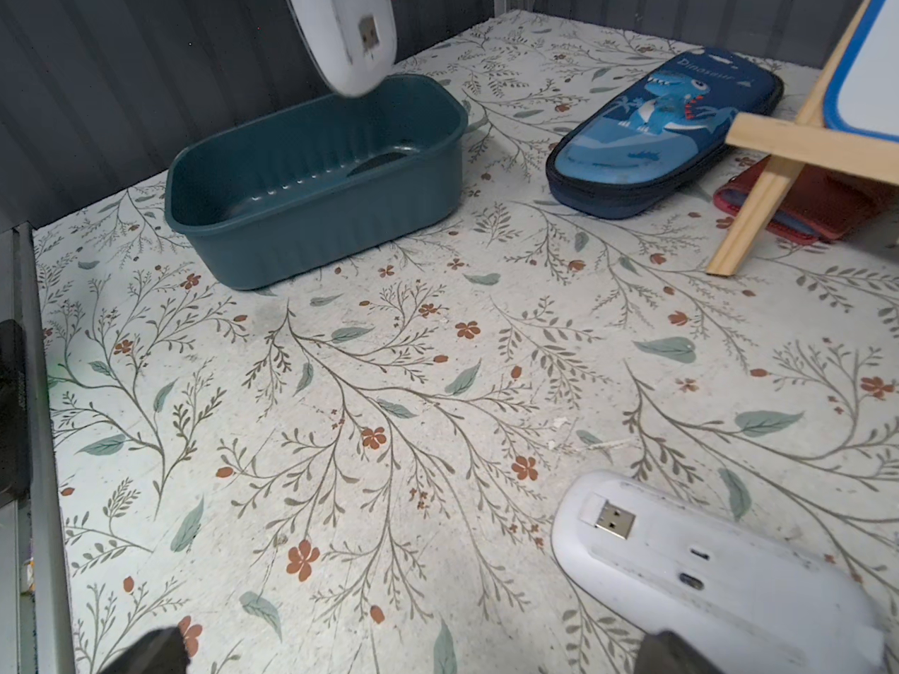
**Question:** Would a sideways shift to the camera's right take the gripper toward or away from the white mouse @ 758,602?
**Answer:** toward

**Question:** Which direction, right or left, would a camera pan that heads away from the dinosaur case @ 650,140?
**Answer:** left

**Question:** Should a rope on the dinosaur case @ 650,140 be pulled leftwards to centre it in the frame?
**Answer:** yes

